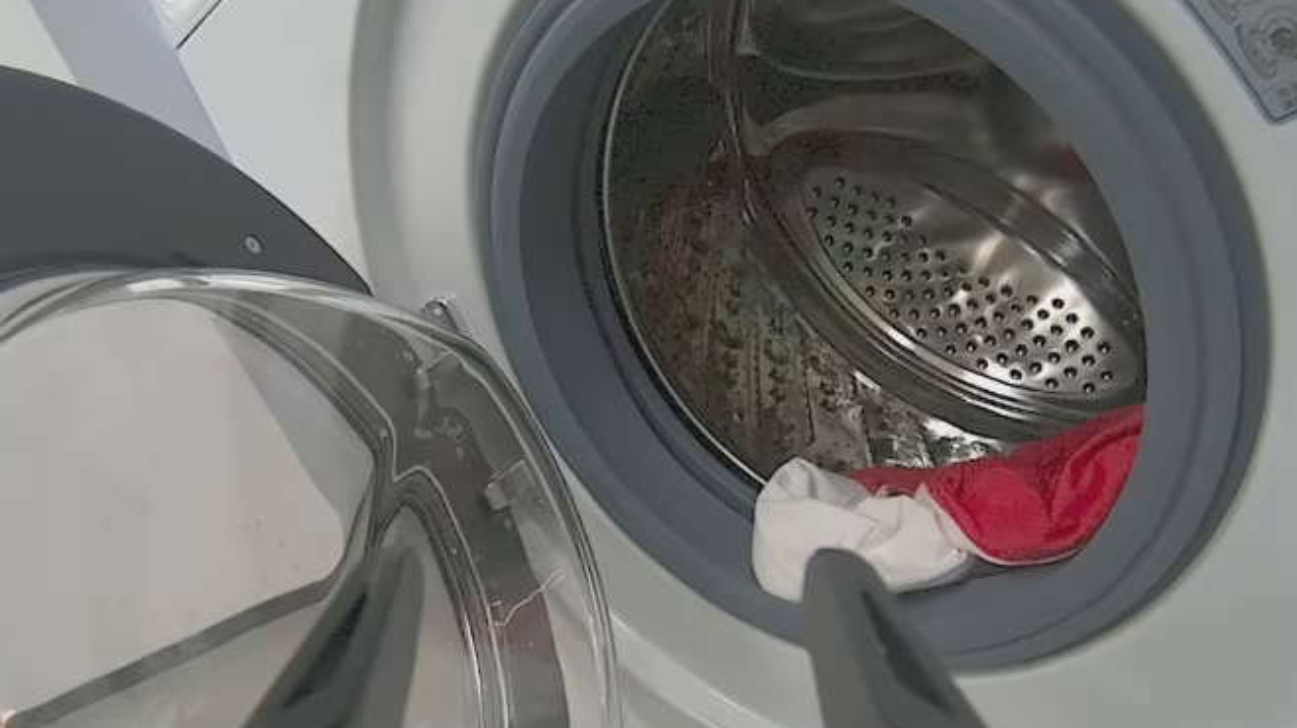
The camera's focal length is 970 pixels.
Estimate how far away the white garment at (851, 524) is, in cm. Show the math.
Real span ≈ 9.1 cm
Opposite edges: (752, 532), (946, 518)
Span in pixels = sqrt((946 - 752)^2 + (532 - 518)^2) = 195 px
Distance from the camera = focal length * real span / span in pixels = 970 * 9.1 / 195 = 45.3 cm
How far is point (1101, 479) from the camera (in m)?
0.377
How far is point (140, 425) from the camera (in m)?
0.265
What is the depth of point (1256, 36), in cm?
23.7
